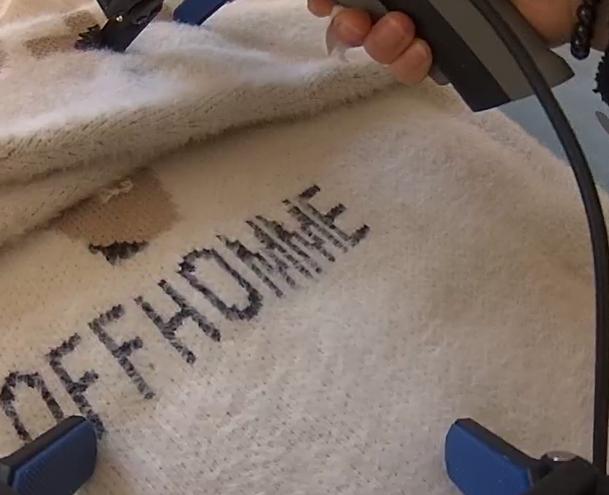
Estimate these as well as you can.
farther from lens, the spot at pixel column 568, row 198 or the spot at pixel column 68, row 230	The spot at pixel column 568, row 198.
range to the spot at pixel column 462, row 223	23 cm.
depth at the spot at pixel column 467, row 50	18 cm.
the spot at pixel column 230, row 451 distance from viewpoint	14 cm.
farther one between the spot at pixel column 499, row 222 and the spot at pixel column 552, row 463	The spot at pixel column 499, row 222.
